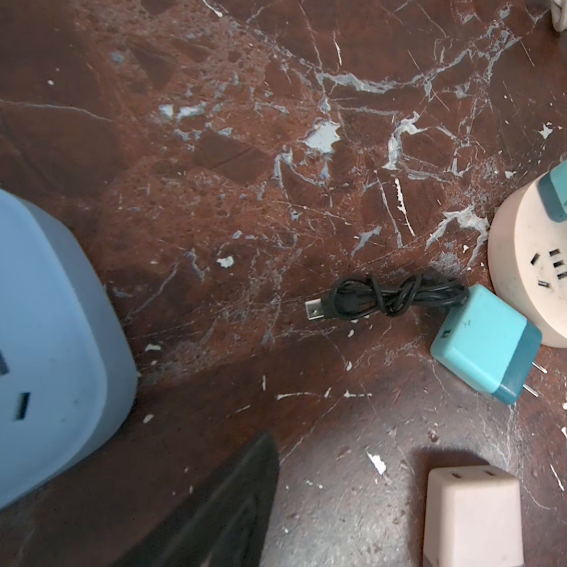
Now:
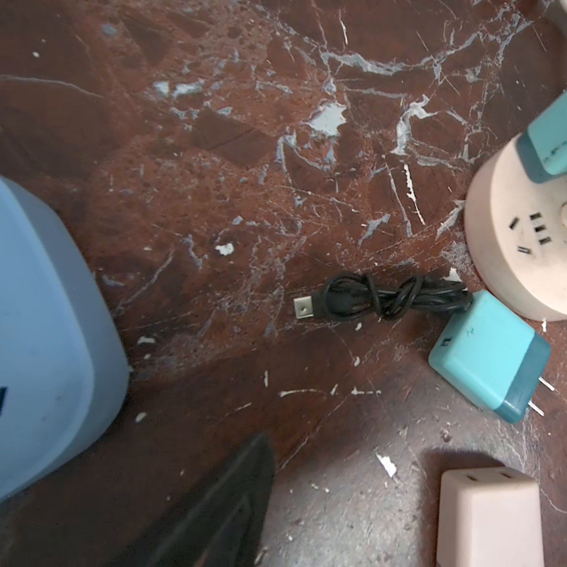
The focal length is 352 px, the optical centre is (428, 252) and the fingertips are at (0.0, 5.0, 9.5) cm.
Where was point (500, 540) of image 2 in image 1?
[482, 534]
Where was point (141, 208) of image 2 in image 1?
[148, 224]
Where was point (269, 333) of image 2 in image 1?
[266, 340]
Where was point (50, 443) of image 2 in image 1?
[68, 442]
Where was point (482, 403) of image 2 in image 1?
[480, 387]
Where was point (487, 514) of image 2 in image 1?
[471, 509]
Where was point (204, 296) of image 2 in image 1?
[207, 306]
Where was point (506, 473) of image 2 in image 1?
[490, 471]
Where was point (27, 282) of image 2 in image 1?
[46, 296]
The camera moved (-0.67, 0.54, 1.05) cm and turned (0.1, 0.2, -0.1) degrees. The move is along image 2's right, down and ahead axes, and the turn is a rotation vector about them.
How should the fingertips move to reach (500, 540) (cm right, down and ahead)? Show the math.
In image 1: (482, 534)
Lens distortion: small
Without the rotation = (482, 534) rotated by (-0.1, -0.2, 0.1) degrees = (480, 535)
Shift in x = 480 - 500 = -20 px
Pixels from centre = 480 - 428 = 52 px
Depth = (focal length · move right - pixels from centre · move ahead) / shift = (352 · (-0.67) - 52 · 1.05) / (-20) = (-235.84 - 54.6) / (-20) = -290.44 / (-20) = 14.5 cm
Right of the camera ≈ 3.0 cm
Down from the camera ≈ 11.1 cm
From the fingertips = (right, down, depth) - fingertips = (3.0, 11.1, 14.5) - (0.0, 5.0, 9.5) = (3.0, 6.1, 5.0) cm
If I closed now, would that point be between the fingertips? no
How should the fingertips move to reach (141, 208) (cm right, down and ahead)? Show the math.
In image 1: (148, 224)
Lens distortion: small
Without the rotation = (148, 224) rotated by (-0.1, -0.2, 0.1) degrees = (146, 224)
Shift in y = 224 - 208 = 16 px
Pixels from centre = 224 - 252 = -28 px
Depth = (focal length · move down - pixels from centre · move ahead) / shift = (352 · 0.54 - (-28) · 1.05) / 16 = (190.08 - (-29.4)) / 16 = 219.48 / 16 = 13.7 cm
Right of the camera = (x - centre x) · depth / focal length = (141 - 428) · 13.7 / 352 = -11.2 cm
Down from the camera = (y - centre y) · depth / focal length = (208 - 252) · 13.7 / 352 = -1.7 cm
From the fingertips = (right, down, depth) - fingertips = (-11.2, -1.7, 13.7) - (0.0, 5.0, 9.5) = (-11.2, -6.7, 4.2) cm
If I closed now, would that point be between the fingertips? no
